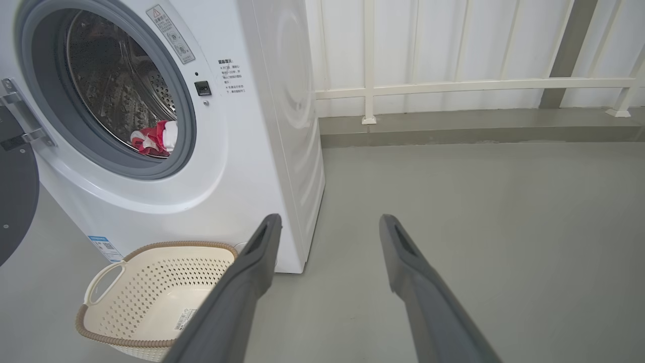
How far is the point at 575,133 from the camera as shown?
104.5 centimetres

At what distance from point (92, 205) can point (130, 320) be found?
288 millimetres

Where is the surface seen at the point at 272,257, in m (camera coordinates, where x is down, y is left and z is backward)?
(0.021, 0.018, -0.093)

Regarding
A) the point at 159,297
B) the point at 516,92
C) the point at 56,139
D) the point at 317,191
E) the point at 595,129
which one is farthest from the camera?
the point at 516,92

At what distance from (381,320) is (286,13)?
0.676 meters

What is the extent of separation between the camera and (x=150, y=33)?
360 millimetres

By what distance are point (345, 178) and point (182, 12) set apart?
2.564ft

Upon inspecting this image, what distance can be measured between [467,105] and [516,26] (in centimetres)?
40.6

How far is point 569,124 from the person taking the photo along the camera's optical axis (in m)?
1.048

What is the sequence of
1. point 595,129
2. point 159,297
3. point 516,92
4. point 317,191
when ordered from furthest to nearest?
point 516,92 → point 595,129 → point 317,191 → point 159,297

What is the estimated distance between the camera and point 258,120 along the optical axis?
39.7 cm

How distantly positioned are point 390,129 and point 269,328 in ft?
3.382

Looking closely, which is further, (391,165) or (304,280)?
(391,165)

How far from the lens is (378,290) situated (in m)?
0.602

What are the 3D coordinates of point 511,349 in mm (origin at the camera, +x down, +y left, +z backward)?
(287, -370, -464)

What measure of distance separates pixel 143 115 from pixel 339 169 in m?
0.735

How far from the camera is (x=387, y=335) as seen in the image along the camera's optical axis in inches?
20.34

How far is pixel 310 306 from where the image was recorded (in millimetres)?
589

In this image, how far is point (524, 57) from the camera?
106.5 cm

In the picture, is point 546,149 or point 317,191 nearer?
point 317,191

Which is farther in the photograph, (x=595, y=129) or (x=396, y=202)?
(x=595, y=129)

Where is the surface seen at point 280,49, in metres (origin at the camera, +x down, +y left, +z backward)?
(-0.289, 0.076, -0.465)

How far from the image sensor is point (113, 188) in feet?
1.846
